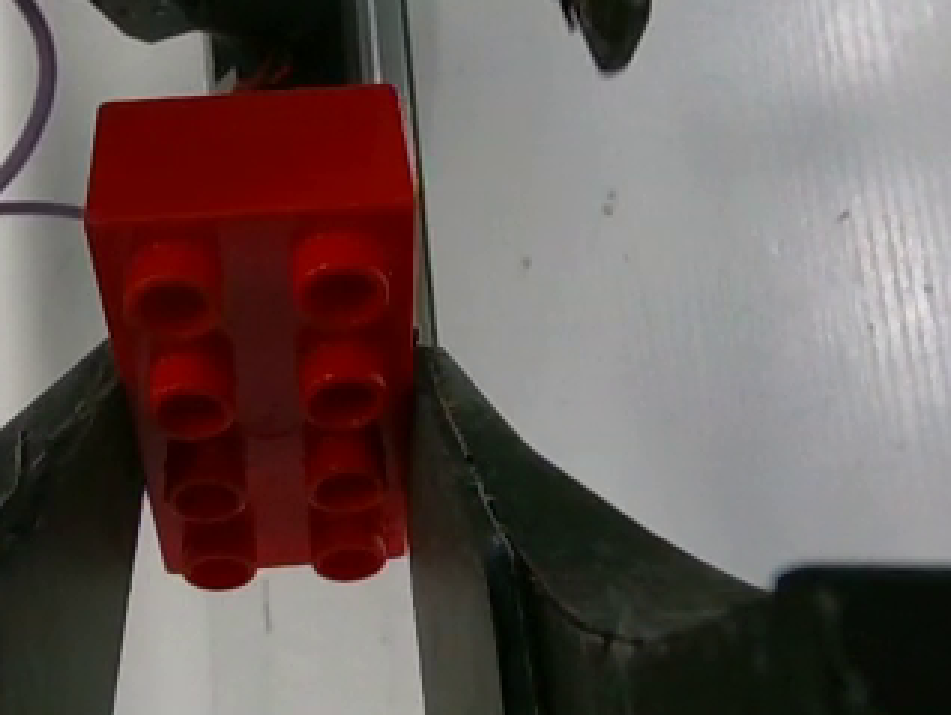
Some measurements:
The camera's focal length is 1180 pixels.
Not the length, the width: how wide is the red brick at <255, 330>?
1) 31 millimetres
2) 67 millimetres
1)
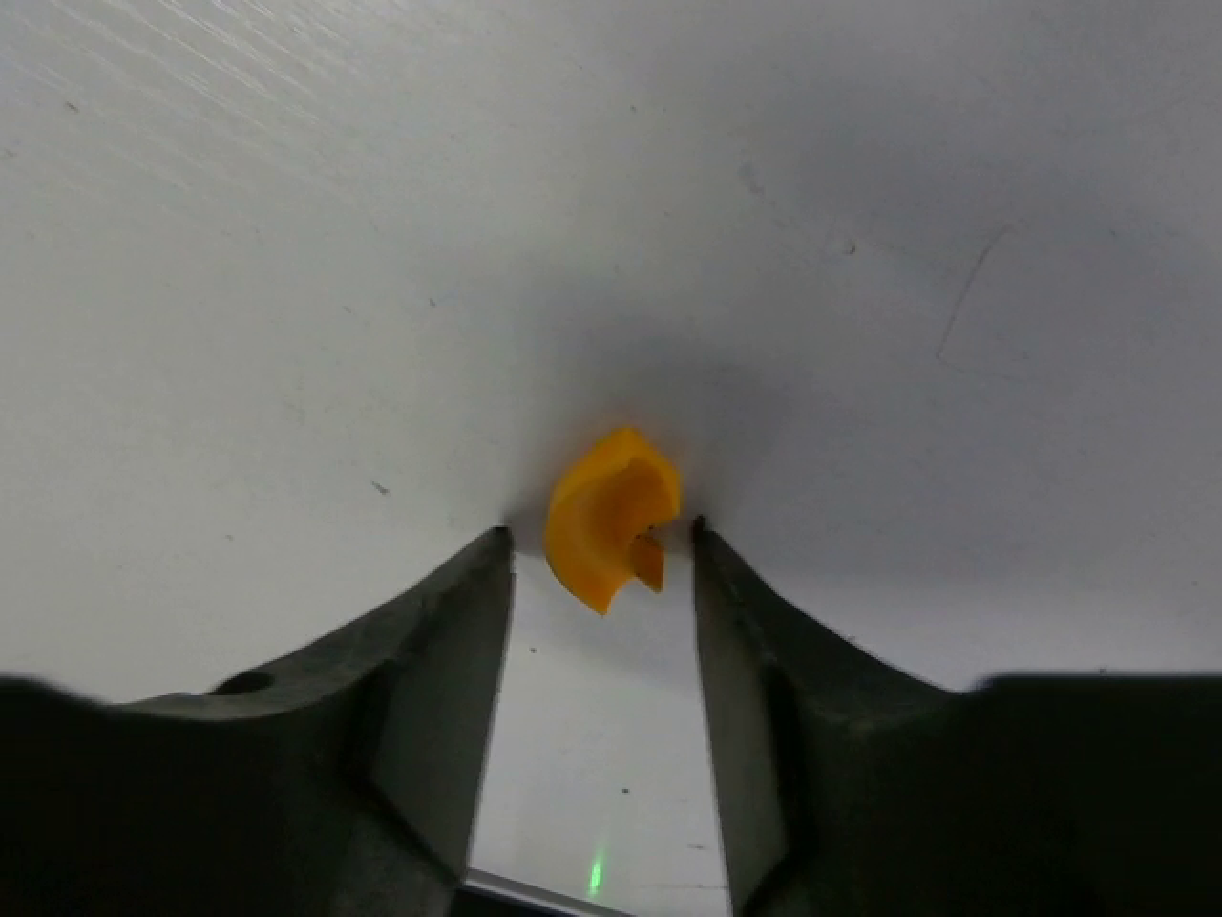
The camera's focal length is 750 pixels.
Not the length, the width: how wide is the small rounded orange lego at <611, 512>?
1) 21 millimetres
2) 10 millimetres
1)
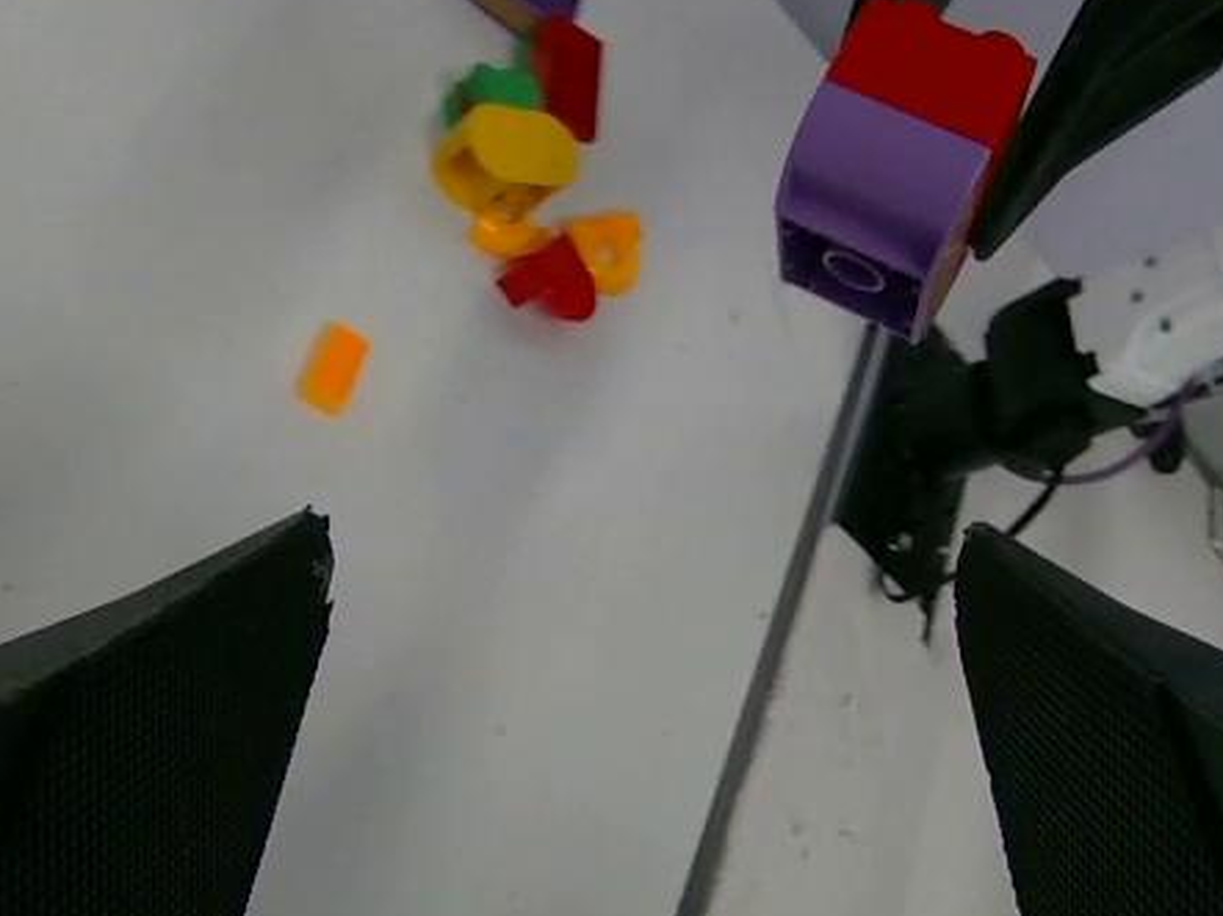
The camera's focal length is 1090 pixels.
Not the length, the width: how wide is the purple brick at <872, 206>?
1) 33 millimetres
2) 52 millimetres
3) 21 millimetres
1)
